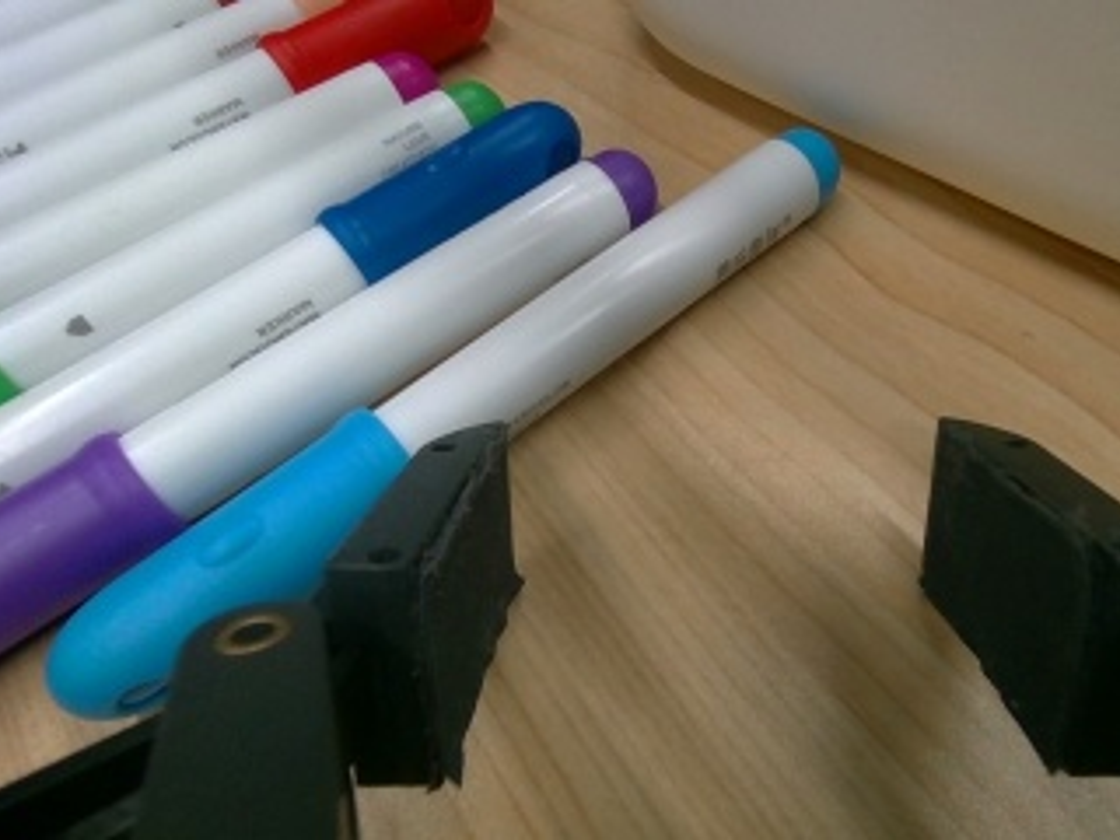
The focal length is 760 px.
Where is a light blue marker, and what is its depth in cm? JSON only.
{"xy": [582, 330], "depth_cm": 11.1}
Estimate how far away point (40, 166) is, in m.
0.128
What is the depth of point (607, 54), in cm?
16.5
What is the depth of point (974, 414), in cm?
11.9
